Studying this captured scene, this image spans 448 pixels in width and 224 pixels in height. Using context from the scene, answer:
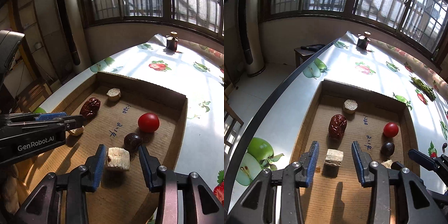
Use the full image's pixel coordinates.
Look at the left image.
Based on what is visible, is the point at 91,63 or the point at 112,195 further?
the point at 91,63

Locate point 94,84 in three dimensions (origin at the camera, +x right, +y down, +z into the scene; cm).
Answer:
(-4.2, -6.4, 24.4)

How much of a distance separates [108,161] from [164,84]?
21.4cm

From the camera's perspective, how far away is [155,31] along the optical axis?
34.58 inches

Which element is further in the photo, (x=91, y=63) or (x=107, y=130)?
(x=91, y=63)

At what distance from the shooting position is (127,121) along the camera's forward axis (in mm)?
178

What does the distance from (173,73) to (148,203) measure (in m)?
0.309

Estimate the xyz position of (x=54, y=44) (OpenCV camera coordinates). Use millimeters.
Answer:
(-935, -1073, 1315)

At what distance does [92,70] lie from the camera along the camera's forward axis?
0.934 feet

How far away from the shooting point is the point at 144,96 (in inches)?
8.00

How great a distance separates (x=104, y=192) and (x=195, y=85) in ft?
1.017

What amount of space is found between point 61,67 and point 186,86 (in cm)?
193.3

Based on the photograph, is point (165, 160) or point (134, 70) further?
point (134, 70)

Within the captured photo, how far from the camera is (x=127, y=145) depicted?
0.457ft

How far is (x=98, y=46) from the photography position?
5.061ft

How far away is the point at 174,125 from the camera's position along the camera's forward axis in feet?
0.526

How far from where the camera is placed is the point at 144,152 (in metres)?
0.095
